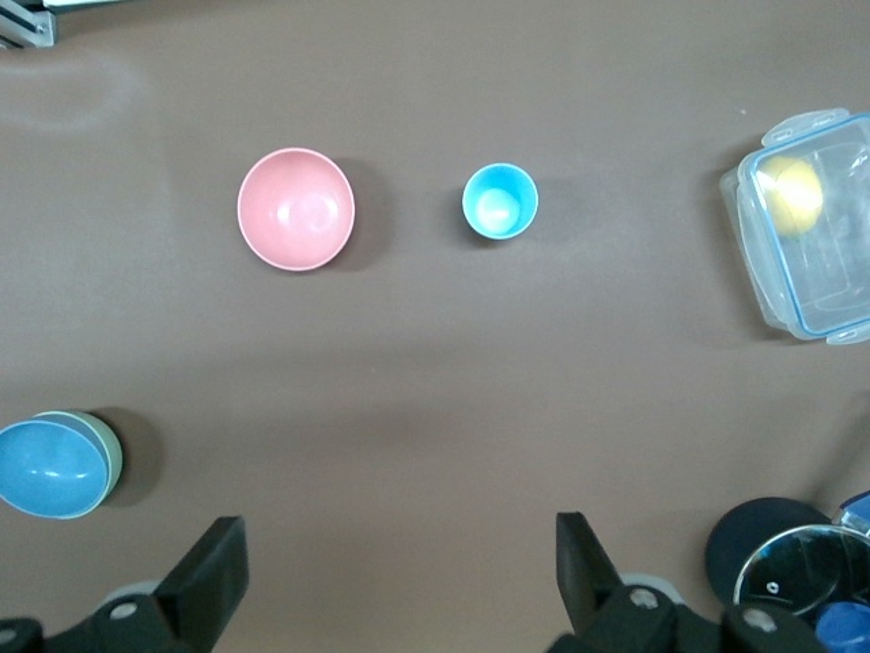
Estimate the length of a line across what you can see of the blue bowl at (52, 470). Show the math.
True size ≈ 12.0 cm
Edges: (55, 421), (55, 516)
Apparent size = 516 − 421 = 95 px
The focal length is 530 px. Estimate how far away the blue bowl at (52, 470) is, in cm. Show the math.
Depth = focal length × true size ÷ apparent size = 530 × 12.0 ÷ 95 = 66.9 cm
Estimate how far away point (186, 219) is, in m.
0.651
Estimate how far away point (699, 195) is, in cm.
59.6
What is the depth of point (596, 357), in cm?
62.3
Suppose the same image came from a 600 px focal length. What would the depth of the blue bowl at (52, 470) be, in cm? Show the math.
Depth = focal length × true size ÷ apparent size = 600 × 12.0 ÷ 95 = 75.8 cm
